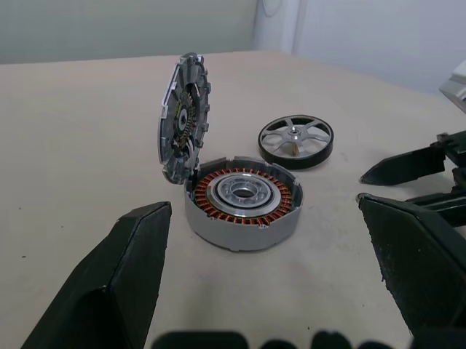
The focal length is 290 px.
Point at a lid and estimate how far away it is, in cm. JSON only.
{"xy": [183, 125], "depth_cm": 16.5}
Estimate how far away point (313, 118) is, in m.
0.281
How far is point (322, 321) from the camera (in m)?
0.143
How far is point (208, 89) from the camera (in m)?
0.190
